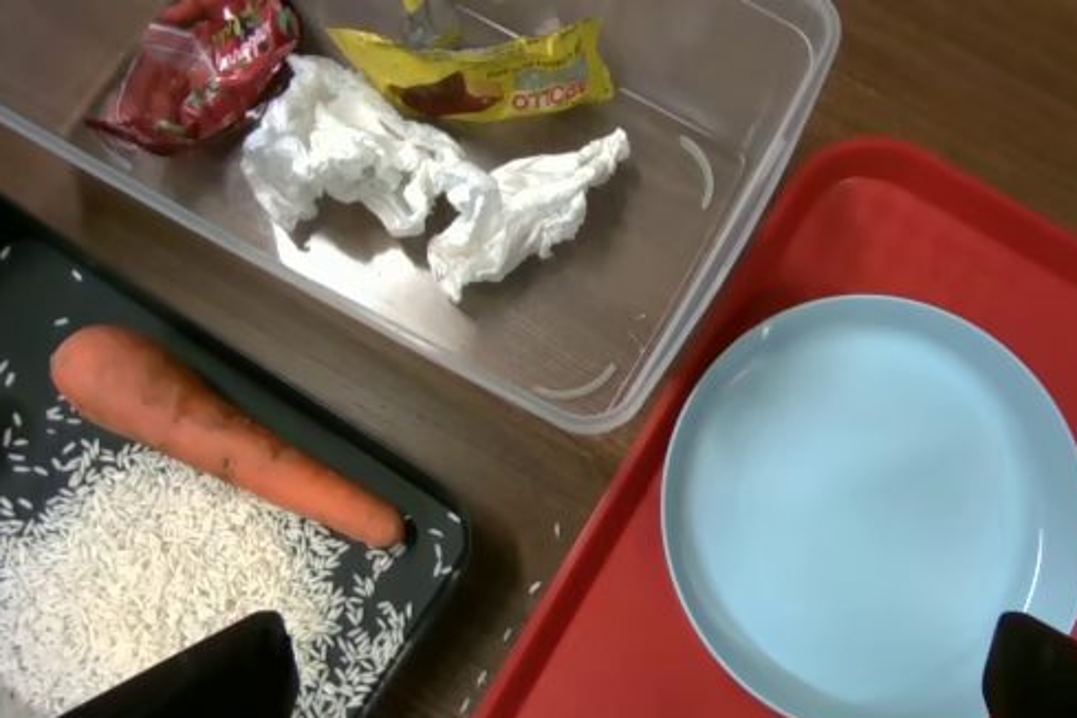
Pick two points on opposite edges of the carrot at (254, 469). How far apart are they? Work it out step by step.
Physical size ≈ 14.1 cm
Edges: (61, 341), (367, 545)
Apparent size = √((367 − 61)² + (545 − 341)²) = 368 px
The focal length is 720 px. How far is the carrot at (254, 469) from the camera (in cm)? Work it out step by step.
Depth = focal length × physical size / apparent size = 720 × 14.1 / 368 = 27.6 cm
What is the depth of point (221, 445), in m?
0.280
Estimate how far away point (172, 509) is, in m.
0.297
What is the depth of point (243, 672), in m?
0.083
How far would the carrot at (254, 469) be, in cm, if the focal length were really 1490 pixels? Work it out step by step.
Depth = focal length × physical size / apparent size = 1490 × 14.1 / 368 = 57.1 cm
